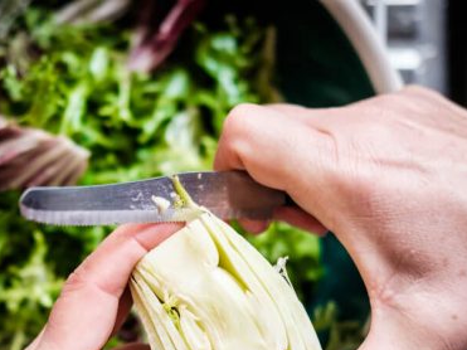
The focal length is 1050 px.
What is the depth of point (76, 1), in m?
0.553
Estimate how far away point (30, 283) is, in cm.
51.1
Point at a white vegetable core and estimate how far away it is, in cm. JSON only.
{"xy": [234, 349], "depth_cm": 39.1}
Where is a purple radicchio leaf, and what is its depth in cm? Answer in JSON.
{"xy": [4, 159], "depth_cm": 50.0}
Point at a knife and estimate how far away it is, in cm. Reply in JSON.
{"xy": [152, 202], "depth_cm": 41.7}
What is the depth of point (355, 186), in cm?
42.0
